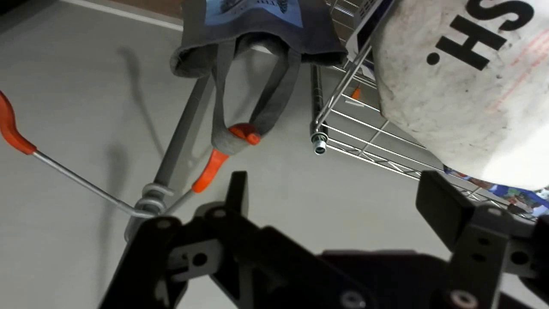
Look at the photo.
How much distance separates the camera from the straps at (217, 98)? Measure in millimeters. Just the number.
396
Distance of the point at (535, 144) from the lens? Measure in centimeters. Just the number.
38.5
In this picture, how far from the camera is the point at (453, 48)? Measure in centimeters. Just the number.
34.4
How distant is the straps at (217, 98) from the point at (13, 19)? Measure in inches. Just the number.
43.3
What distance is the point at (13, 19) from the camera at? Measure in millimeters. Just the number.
1047
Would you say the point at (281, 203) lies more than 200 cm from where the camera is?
no
